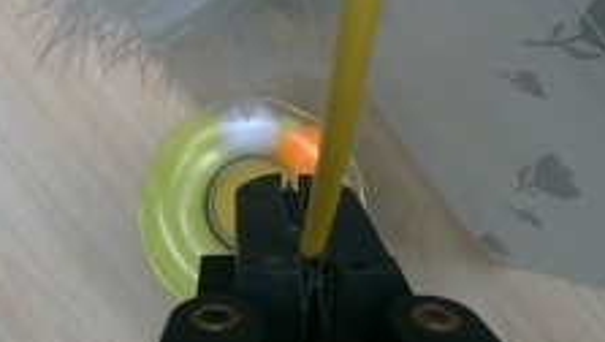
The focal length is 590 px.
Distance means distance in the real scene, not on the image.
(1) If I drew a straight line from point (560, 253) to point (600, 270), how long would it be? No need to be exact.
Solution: 2 cm
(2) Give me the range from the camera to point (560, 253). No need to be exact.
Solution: 27 cm
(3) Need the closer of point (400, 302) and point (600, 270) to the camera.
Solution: point (400, 302)
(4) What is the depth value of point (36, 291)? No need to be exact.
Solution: 30 cm
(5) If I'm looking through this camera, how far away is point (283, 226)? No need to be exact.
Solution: 10 cm
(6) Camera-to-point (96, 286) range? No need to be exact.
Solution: 31 cm
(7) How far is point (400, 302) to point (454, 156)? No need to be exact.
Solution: 22 cm
